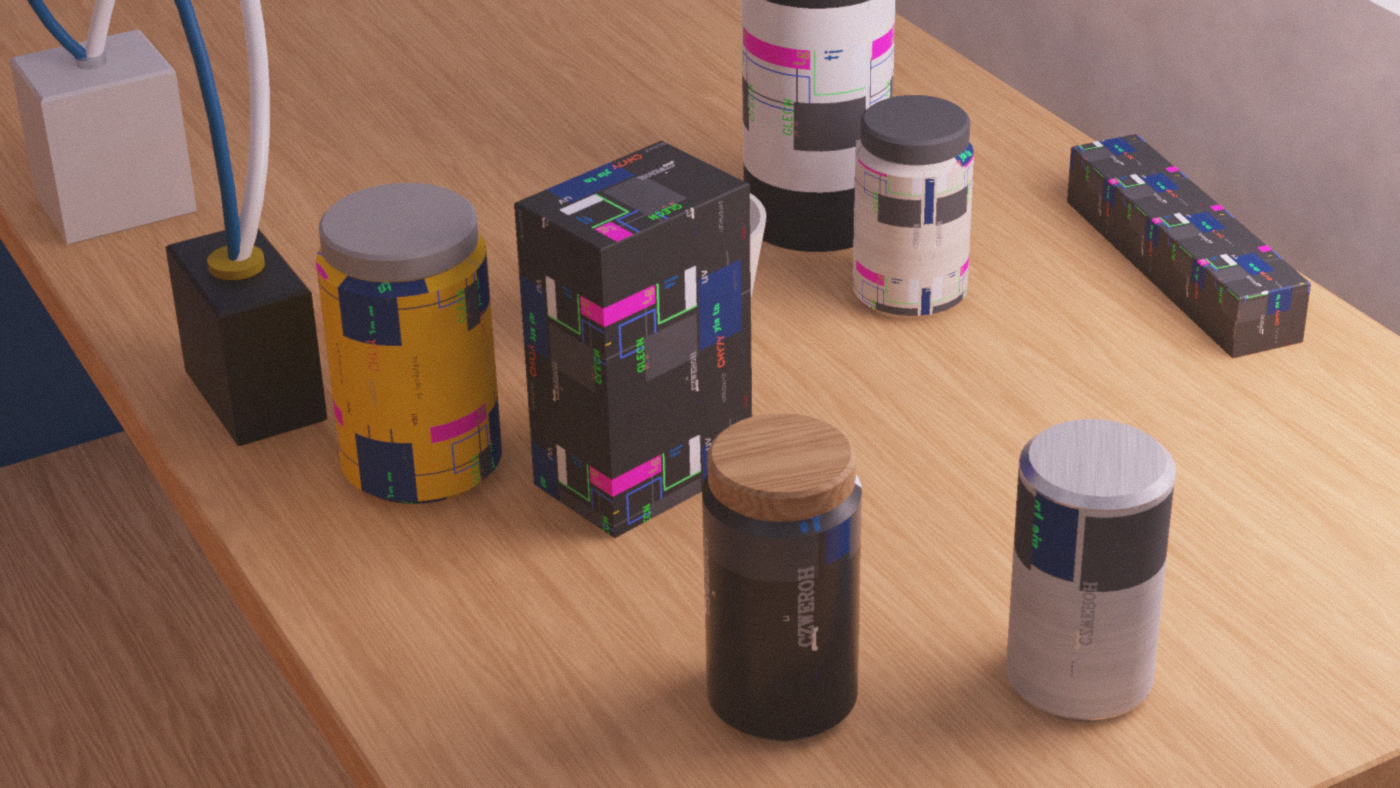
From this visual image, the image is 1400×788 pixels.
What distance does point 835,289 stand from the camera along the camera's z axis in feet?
4.551

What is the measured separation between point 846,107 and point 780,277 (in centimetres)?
10.5

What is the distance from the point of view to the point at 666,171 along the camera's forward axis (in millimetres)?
1162

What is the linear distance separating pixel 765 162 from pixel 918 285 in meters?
0.130

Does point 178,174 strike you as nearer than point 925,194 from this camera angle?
No

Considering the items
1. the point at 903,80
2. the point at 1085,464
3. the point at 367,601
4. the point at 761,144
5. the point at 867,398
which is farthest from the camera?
the point at 903,80

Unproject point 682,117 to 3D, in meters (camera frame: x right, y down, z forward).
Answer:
(-0.011, -0.180, 1.576)

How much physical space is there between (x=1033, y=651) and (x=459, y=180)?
594 mm

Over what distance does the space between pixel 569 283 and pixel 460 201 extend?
0.087 m

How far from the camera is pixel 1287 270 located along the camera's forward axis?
4.322 feet

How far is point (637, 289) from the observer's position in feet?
3.697

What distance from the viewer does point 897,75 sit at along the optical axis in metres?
1.622

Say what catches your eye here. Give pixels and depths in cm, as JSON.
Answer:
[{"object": "jar", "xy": [912, 206], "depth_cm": 131.1}]

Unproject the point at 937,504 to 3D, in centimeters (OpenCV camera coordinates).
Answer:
(11.9, 5.5, 120.8)

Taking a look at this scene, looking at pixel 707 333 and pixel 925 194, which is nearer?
pixel 707 333

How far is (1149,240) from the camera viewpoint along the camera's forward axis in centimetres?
137.7

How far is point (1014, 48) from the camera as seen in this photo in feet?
5.630

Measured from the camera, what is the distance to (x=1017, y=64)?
1718 mm
